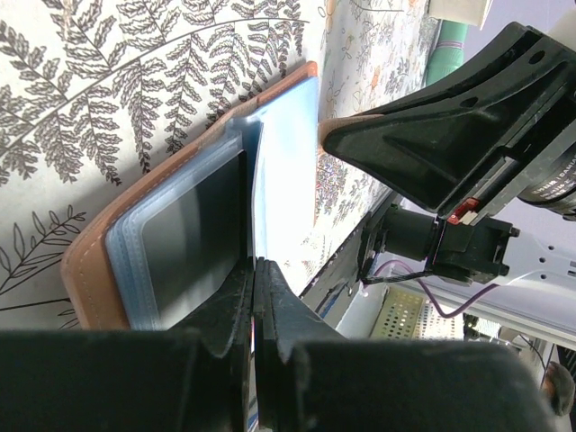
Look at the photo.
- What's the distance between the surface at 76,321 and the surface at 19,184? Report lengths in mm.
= 44
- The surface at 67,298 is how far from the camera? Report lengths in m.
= 0.100
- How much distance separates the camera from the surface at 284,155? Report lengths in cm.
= 18.0
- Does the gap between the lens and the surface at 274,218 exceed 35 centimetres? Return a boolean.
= false
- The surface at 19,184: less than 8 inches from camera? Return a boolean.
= true
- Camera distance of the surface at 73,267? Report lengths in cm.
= 8.6
